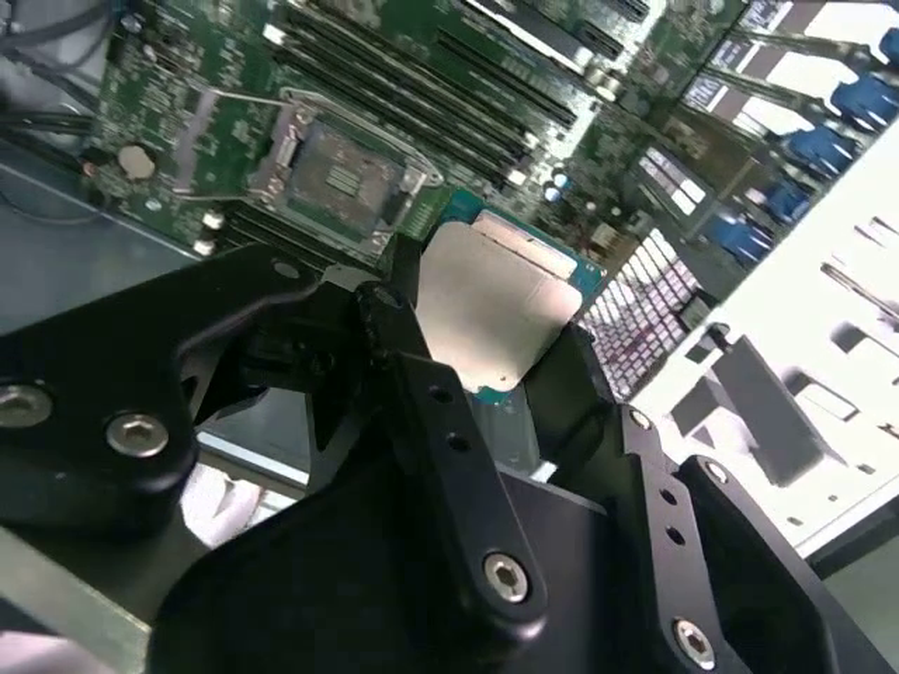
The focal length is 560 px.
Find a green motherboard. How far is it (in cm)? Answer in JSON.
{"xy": [298, 125], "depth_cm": 31.9}
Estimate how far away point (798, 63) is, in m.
0.30
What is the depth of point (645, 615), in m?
0.07
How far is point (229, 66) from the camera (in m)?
0.31
